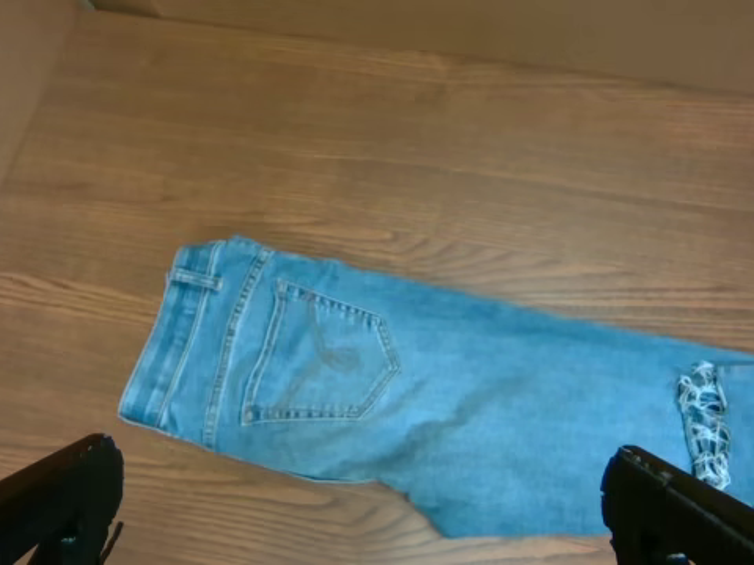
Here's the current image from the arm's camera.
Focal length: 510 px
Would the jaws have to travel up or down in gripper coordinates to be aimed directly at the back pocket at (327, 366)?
down
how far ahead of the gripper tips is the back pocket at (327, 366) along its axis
35.1 cm
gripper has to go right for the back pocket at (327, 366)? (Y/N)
N
